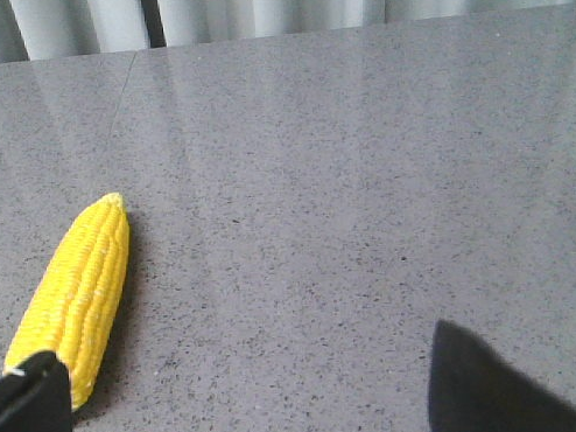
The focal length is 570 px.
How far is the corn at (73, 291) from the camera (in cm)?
33.2
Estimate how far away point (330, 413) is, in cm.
30.4
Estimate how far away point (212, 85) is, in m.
0.62
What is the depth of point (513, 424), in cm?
8.6
